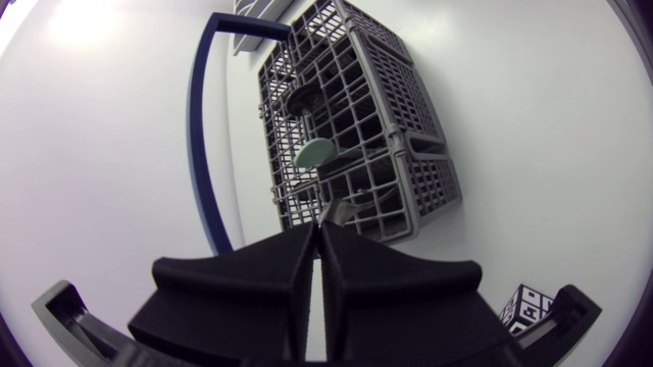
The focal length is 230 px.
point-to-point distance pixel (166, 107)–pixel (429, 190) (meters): 0.744
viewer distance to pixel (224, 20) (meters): 0.167
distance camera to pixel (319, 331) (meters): 0.374
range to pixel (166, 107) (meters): 0.603
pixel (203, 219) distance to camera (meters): 0.119
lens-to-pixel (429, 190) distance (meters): 0.149
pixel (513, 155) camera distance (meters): 0.157
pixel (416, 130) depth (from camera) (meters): 0.168
